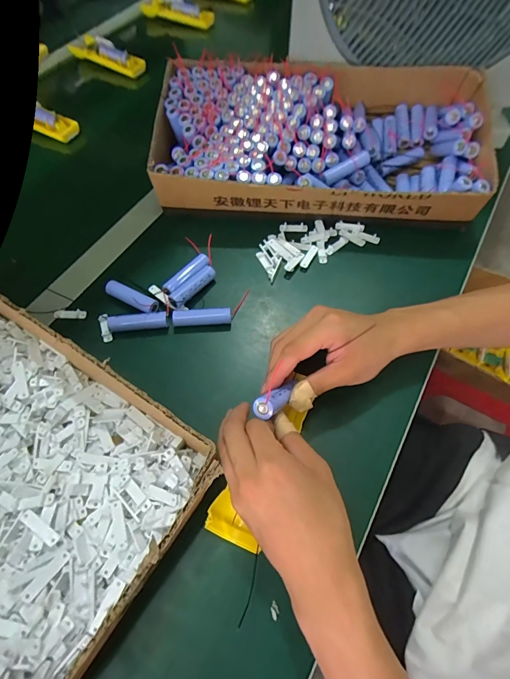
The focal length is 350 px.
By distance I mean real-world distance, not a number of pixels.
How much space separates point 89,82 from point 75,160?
10.43 inches

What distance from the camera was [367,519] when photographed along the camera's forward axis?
30.9 cm

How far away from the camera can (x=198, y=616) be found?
0.937 ft

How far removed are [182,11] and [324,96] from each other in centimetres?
52.2

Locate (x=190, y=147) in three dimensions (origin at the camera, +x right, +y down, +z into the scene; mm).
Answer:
(-83, -246, 453)

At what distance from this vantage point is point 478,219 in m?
0.450

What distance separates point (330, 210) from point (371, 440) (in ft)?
0.935

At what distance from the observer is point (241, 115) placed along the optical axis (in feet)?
1.531

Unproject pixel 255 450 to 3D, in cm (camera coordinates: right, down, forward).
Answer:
(0.0, 8.2, 26.0)

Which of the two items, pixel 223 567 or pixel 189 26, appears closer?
pixel 223 567

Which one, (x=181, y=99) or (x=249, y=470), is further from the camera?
(x=181, y=99)

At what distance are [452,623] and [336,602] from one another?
160mm

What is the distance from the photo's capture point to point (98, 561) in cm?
28.0

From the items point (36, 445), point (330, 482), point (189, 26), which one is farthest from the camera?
point (189, 26)

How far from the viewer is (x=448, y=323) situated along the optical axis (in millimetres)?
346

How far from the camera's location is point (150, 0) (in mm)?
756

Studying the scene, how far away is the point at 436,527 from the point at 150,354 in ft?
1.188

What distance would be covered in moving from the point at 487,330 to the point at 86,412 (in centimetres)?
40.5

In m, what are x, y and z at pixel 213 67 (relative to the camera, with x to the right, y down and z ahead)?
(-0.056, -0.371, 0.483)

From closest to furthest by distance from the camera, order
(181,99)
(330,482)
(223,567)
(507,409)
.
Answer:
(330,482) → (223,567) → (181,99) → (507,409)

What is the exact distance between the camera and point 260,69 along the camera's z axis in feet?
1.576

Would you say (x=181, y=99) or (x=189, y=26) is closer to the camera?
(x=181, y=99)

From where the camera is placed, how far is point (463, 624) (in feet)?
0.994
